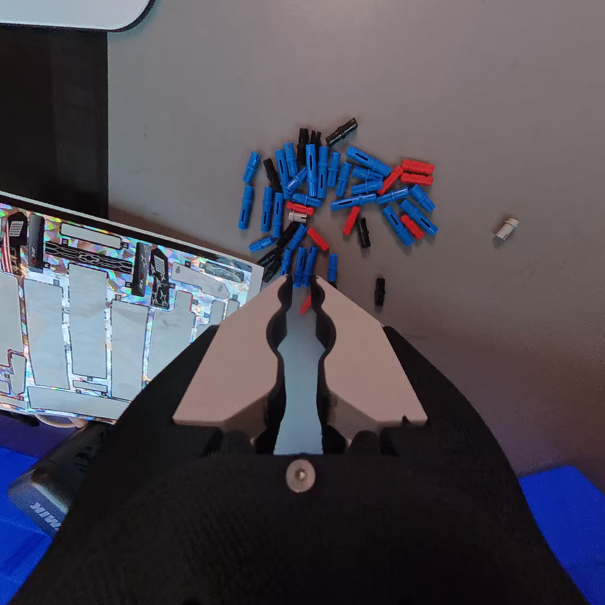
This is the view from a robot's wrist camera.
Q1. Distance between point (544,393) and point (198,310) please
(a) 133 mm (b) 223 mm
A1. b

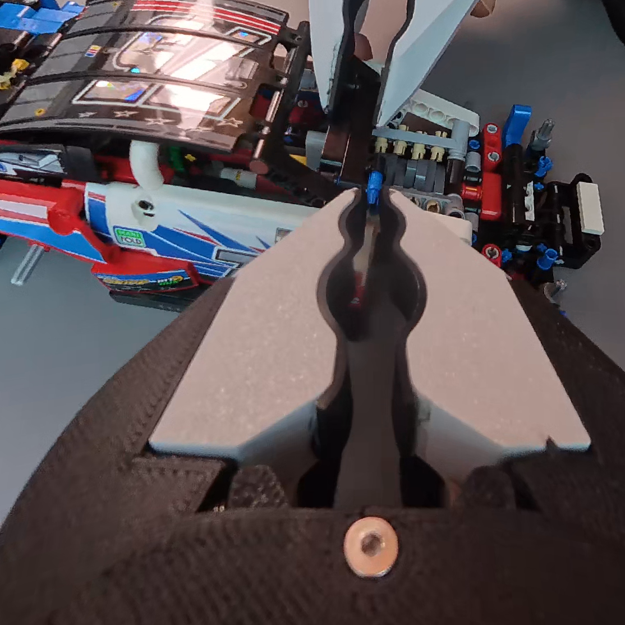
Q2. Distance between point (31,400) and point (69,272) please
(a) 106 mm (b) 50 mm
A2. b

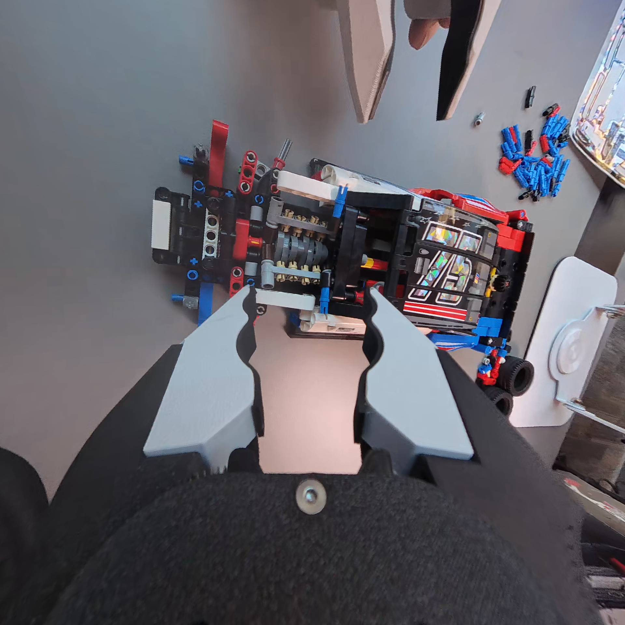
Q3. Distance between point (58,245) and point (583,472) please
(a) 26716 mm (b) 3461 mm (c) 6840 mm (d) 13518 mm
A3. b

